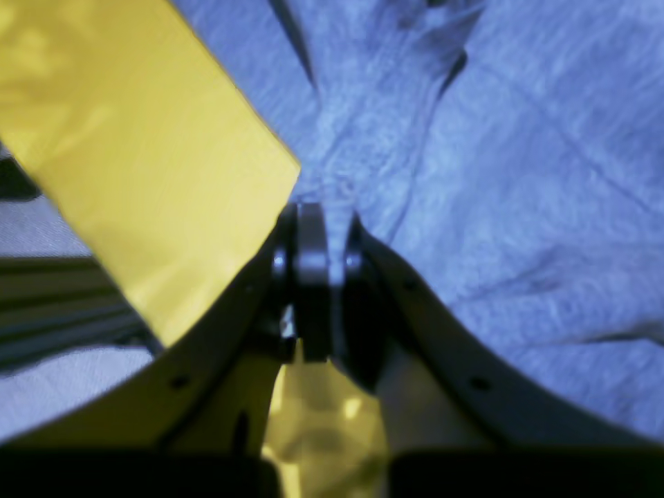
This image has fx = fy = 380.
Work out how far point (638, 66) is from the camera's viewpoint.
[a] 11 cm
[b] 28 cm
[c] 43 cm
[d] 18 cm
[d] 18 cm
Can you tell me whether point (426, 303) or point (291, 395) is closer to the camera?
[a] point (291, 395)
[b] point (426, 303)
[b] point (426, 303)
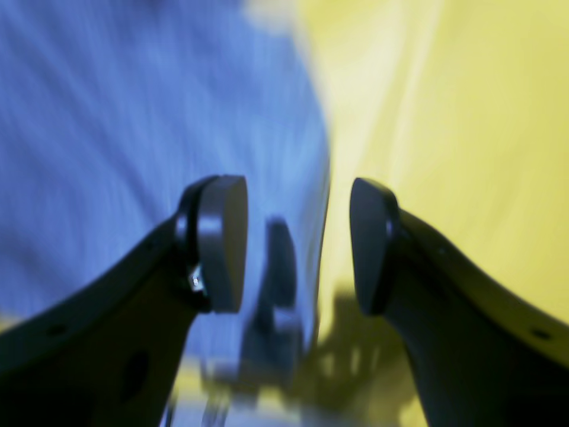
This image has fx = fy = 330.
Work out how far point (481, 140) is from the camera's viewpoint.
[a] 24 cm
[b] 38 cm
[a] 24 cm
